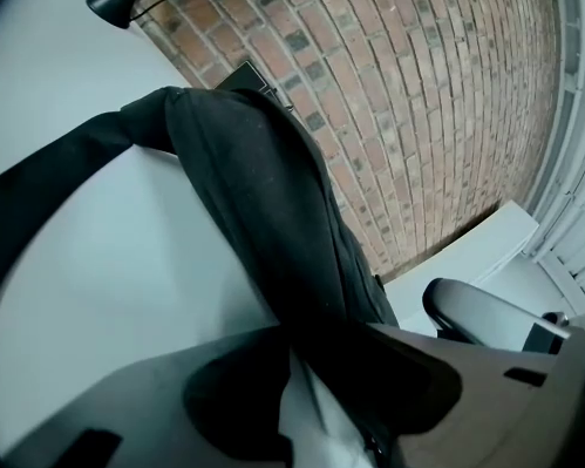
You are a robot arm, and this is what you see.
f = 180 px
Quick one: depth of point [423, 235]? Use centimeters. Roughly 79.0 cm
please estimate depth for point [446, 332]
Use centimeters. Roughly 6.8 cm
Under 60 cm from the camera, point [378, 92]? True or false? True
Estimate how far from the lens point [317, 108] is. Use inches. Roughly 14.7 in
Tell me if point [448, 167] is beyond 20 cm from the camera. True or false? True
